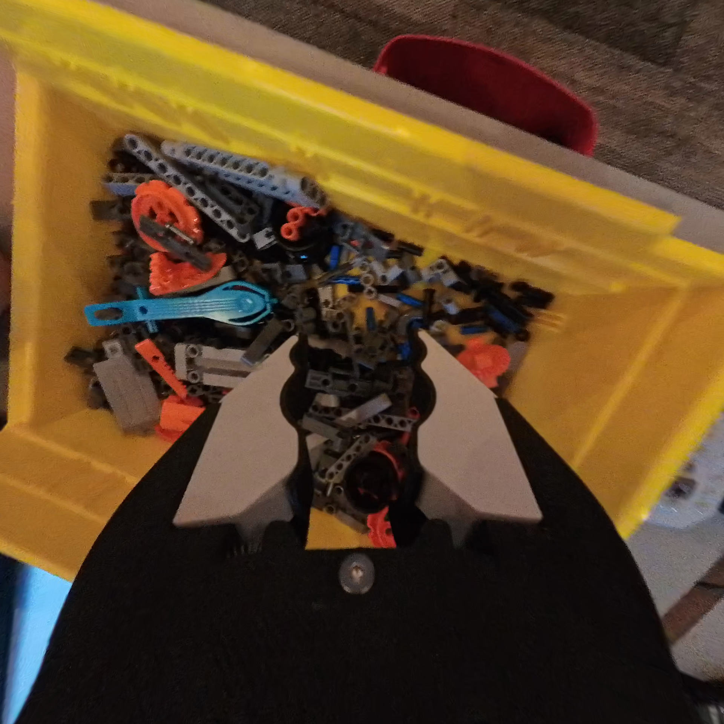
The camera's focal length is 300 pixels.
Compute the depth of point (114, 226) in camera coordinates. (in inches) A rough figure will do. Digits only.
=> 7
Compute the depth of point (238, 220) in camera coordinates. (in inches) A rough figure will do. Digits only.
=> 6
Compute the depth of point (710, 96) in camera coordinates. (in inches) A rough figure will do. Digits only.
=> 27
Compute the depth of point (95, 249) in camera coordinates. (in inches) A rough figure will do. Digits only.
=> 7
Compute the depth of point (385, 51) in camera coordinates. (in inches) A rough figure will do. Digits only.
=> 21
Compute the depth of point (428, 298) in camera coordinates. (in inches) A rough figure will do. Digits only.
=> 7
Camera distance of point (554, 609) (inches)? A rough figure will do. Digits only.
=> 2
